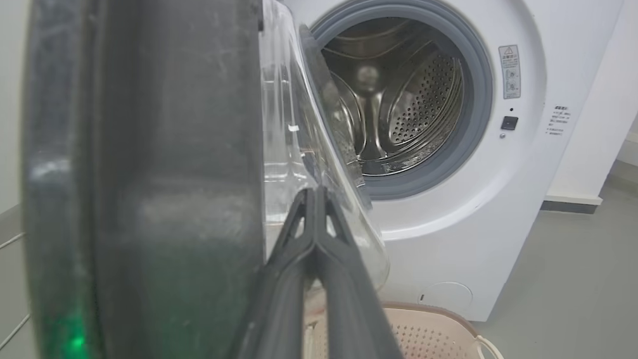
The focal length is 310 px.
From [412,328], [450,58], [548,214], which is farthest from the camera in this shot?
[548,214]

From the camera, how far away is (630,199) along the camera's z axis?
50.31 inches

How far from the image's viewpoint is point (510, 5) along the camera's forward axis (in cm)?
42.1

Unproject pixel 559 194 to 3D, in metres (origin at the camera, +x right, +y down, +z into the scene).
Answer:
(0.917, 0.058, 1.155)

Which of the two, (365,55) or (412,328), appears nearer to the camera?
(412,328)

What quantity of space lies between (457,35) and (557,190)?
1017 mm

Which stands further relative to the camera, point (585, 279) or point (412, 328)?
point (585, 279)

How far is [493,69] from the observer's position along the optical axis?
46.7 cm

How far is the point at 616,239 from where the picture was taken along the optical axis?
3.348ft

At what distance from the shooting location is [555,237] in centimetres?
102.9

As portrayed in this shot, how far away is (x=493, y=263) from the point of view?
60.8 cm

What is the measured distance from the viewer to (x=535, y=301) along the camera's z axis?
0.782 meters

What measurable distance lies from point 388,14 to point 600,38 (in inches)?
11.86

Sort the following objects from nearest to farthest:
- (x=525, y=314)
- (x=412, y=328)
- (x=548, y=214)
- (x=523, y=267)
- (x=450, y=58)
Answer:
(x=450, y=58) < (x=412, y=328) < (x=525, y=314) < (x=523, y=267) < (x=548, y=214)

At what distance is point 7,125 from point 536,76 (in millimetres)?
1246

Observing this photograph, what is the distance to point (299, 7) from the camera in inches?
17.86

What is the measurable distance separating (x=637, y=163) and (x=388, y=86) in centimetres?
149.7

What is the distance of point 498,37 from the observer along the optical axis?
0.445 metres

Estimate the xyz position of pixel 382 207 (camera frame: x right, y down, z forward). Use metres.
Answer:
(0.119, 0.053, 0.587)

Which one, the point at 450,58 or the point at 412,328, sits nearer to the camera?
the point at 450,58

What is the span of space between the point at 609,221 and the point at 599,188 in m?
0.129

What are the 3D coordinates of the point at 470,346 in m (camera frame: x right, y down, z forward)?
(0.258, 0.286, 0.521)
